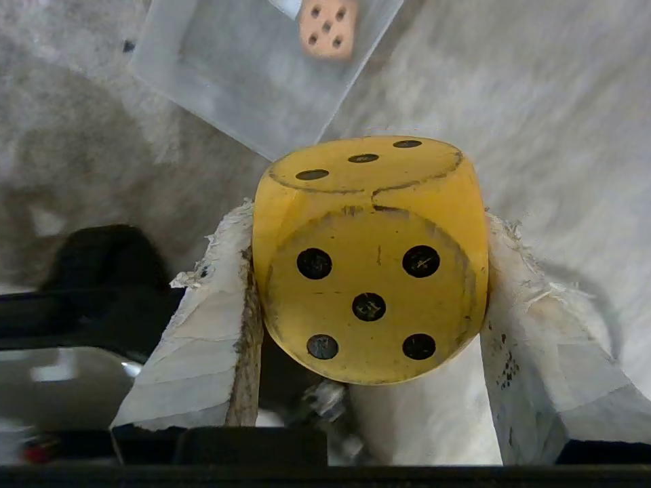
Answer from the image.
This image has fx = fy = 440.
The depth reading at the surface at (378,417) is 69.1 centimetres.
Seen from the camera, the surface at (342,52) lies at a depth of 39.0 centimetres.
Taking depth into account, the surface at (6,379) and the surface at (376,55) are 43.1 centimetres apart.
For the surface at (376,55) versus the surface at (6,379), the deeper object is the surface at (376,55).
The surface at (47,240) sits 58.2 centimetres from the camera.
